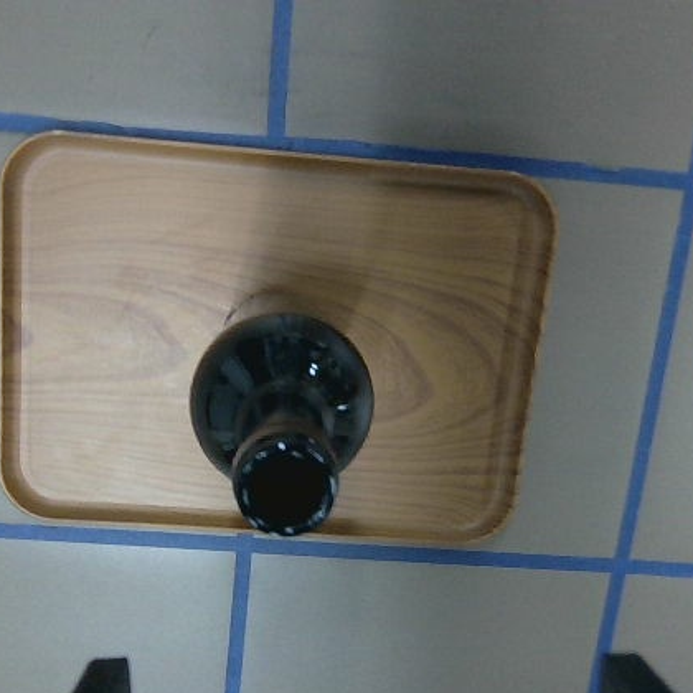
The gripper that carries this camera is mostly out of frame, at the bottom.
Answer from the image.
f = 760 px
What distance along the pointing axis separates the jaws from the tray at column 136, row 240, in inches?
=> 11.1
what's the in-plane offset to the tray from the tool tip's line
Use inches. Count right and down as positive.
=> (-4.1, -4.6)
